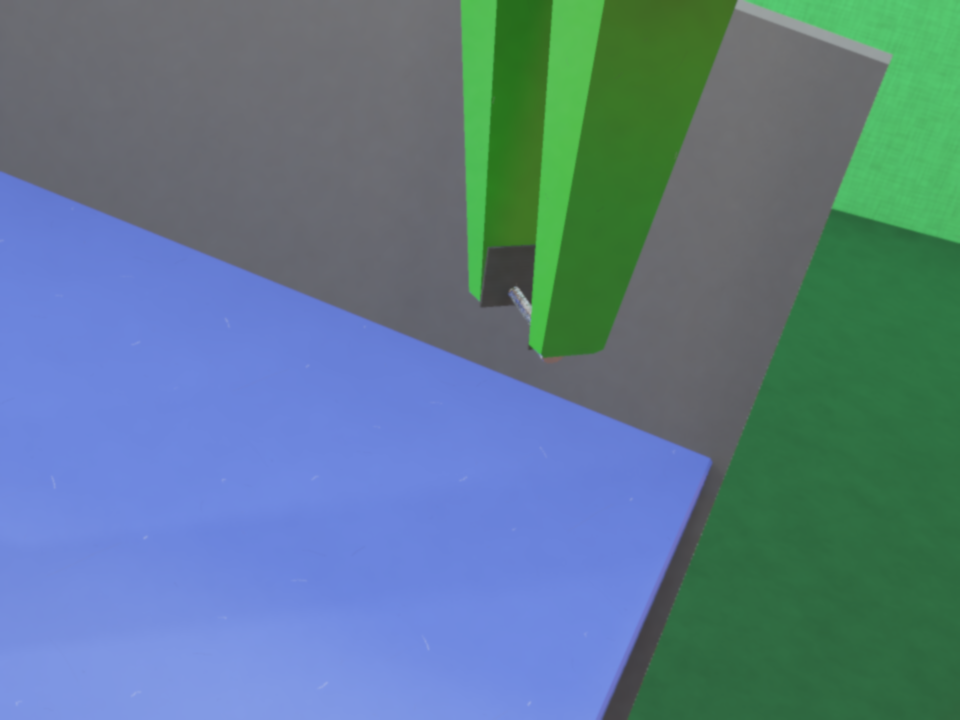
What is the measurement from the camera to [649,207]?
1.330ft

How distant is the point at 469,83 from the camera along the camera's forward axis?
1.408 feet

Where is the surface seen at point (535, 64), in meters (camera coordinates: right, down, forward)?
(0.013, -0.068, 0.422)

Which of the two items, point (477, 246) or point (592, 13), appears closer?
point (592, 13)

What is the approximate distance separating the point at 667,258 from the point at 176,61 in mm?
327

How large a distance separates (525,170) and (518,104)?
0.017m

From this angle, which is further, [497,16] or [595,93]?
[497,16]

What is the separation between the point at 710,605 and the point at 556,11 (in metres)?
2.250

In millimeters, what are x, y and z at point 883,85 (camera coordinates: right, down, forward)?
(840, -571, 3814)

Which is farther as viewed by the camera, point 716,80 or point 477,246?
point 716,80

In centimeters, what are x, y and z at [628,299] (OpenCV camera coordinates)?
(9.0, -3.6, 110.5)

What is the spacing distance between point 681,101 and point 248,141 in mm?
777

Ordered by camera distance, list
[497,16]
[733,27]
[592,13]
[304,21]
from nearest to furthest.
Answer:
1. [592,13]
2. [497,16]
3. [733,27]
4. [304,21]

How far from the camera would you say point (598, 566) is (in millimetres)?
1002

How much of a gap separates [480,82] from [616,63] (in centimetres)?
5.4

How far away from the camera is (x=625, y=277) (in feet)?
1.361

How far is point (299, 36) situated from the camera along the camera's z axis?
3.611 feet

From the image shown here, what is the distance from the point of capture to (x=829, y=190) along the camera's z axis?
1.038 meters

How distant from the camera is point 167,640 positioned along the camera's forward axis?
0.859 m

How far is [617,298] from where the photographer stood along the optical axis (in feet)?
1.370

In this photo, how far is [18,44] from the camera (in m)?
1.164

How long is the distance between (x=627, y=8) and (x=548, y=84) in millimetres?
30

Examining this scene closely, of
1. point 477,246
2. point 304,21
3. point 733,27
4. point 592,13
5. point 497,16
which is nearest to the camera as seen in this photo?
point 592,13
